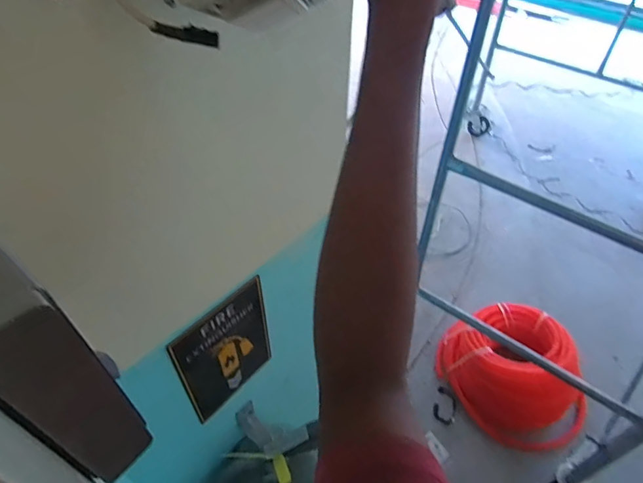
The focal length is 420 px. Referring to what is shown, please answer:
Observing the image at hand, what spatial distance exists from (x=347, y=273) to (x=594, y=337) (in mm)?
1850

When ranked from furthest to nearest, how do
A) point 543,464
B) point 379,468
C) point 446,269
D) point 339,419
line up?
1. point 446,269
2. point 543,464
3. point 339,419
4. point 379,468

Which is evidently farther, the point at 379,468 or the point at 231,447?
the point at 231,447

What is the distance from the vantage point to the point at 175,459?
0.564 m

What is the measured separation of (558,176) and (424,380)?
1.504 m

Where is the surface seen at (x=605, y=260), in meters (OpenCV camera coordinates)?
(1.231, 0.084, 1.764)

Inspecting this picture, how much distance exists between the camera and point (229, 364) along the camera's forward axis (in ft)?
1.779

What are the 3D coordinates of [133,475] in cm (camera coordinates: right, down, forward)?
(-21.9, 27.4, 51.1)

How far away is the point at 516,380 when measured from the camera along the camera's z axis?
138.5 cm

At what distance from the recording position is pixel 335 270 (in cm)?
27.4

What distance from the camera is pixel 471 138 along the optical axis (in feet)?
8.539

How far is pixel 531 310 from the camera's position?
61.90 inches

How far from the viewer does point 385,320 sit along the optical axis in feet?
0.911

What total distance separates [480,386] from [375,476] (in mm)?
1372

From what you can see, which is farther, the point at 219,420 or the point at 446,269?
the point at 446,269

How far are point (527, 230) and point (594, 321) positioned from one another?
0.486 metres

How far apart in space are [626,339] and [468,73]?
1.495m

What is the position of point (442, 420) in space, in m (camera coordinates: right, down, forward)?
(0.418, 0.612, 1.428)

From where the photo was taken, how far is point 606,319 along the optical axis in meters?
1.709

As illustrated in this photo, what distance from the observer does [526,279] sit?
192.5 cm

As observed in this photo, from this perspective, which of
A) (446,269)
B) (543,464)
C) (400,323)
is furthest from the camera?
(446,269)

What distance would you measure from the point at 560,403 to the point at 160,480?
1.256 m

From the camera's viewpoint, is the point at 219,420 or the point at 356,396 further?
the point at 219,420
